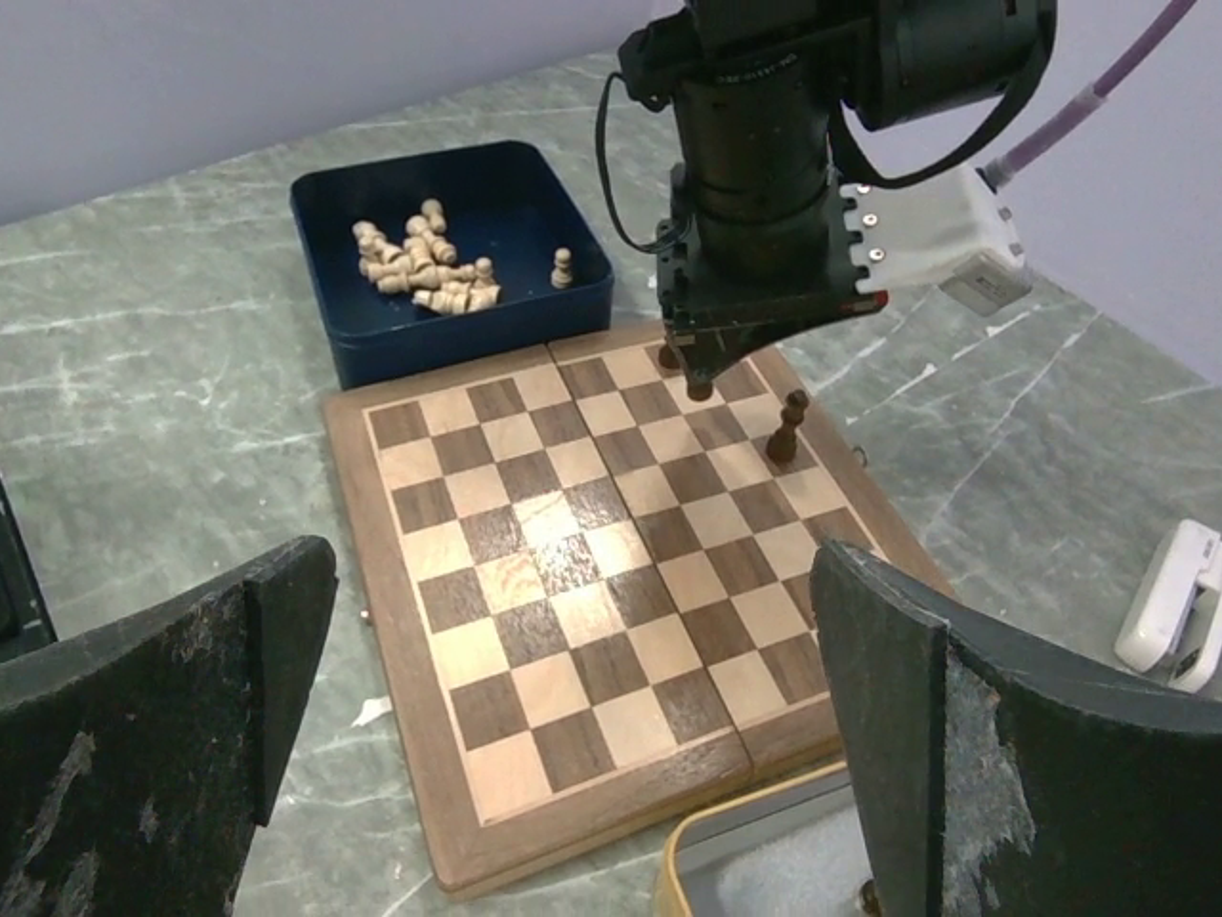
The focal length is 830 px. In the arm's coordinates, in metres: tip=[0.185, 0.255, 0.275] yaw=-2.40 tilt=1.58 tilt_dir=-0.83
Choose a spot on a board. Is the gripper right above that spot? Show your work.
Board: pixel (585, 533)
Where the gripper would land: (551, 906)
Offset right in the picture ≈ 0.010 m
Offset up in the picture ≈ 0.174 m
Picture right, in the arm's axes = (cos(yaw), sin(yaw)) = (cos(-2.40), sin(-2.40)) = (-0.737, -0.675)
Picture up, in the arm's axes = (-sin(yaw), cos(yaw)) = (0.675, -0.737)
Move = offset right * picture right + offset up * picture up = 0.010 * (-0.737, -0.675) + 0.174 * (0.675, -0.737) = (0.110, -0.135) m
New position = tip + move = (0.185, 0.255) + (0.110, -0.135) = (0.295, 0.120) m
Distance to move = sqrt(0.110^2 + (-0.135)^2) = 0.174 m
Lined up (within 0.02 m)? 0.174 >= 0.02, so no
